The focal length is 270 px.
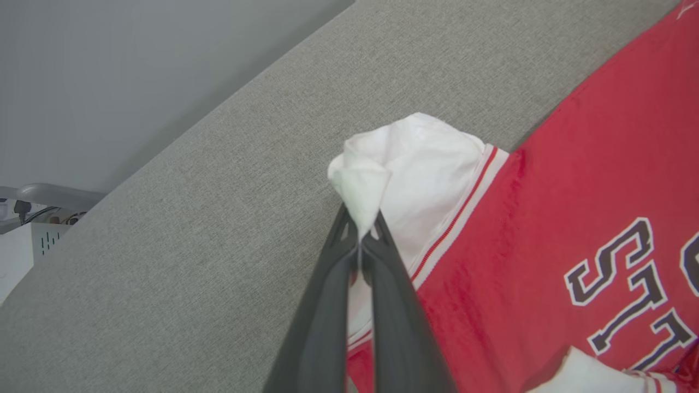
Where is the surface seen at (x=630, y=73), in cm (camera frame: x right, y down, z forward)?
(21.4, -8.7, 19.3)

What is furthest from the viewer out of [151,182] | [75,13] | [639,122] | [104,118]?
[104,118]

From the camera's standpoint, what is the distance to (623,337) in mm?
159

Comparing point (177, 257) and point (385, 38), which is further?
point (385, 38)

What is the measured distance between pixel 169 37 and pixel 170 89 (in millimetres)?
88

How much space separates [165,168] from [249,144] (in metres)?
0.085

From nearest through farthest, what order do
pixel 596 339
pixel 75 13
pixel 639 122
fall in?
pixel 596 339, pixel 639 122, pixel 75 13

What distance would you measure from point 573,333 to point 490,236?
3.06 inches

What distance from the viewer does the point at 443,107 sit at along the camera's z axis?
20.7 centimetres

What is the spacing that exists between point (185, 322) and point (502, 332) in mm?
221

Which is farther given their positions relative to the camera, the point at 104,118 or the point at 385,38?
the point at 104,118

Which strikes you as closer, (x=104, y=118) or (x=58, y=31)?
(x=58, y=31)

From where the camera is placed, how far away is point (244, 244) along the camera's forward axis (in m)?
0.201

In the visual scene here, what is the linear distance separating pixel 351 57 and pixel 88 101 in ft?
1.247

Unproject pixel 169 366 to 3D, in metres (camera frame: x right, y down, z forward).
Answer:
(-0.132, 0.132, 0.187)

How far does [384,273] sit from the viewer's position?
0.234ft

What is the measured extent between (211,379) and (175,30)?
0.400 metres

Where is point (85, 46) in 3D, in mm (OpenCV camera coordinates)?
(-312, -166, 296)

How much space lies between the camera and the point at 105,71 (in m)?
0.333

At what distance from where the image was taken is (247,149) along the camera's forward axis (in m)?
0.224

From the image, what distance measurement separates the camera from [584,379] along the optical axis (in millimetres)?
147

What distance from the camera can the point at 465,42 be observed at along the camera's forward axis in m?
0.222

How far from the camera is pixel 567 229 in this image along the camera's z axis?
175 mm
